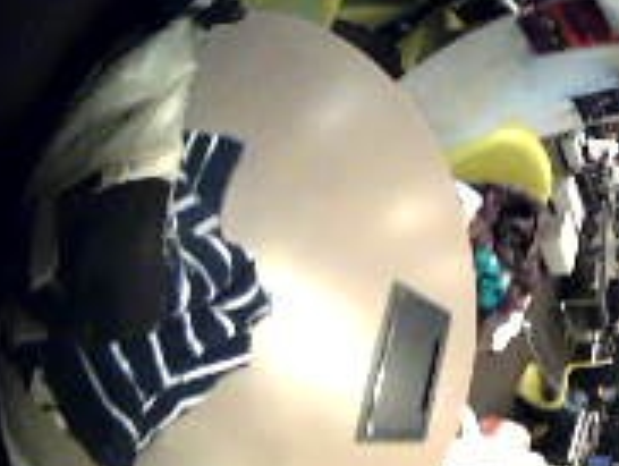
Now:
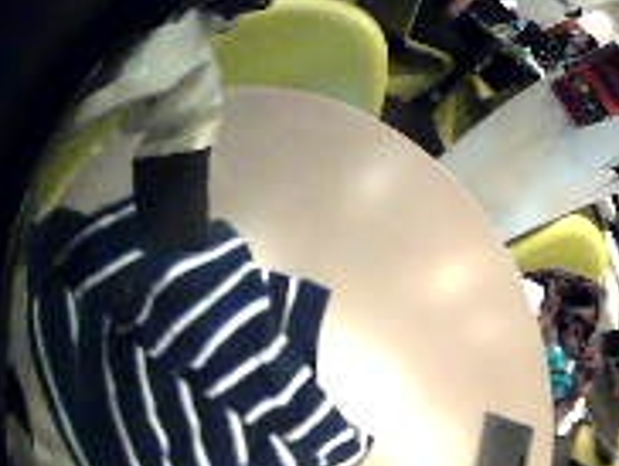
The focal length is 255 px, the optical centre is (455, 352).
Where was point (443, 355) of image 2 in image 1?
[350, 215]
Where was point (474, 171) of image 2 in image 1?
[428, 90]
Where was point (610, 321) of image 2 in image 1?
[563, 263]
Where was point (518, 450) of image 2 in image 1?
[433, 333]
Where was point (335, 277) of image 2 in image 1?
[253, 137]
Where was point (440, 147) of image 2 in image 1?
[400, 69]
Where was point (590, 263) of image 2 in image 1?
[534, 179]
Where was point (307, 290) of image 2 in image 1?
[226, 147]
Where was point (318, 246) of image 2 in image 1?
[241, 114]
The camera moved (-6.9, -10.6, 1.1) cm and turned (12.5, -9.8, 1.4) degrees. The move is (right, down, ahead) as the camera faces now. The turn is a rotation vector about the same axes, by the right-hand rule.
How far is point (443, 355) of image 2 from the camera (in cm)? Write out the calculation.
Match in image 1: (350, 215)
Lens distortion: too large to triangulate
Depth ≈ 32.2 cm
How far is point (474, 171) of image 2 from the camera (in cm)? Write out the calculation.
Match in image 1: (428, 90)
Lens distortion: too large to triangulate
Depth ≈ 102.9 cm
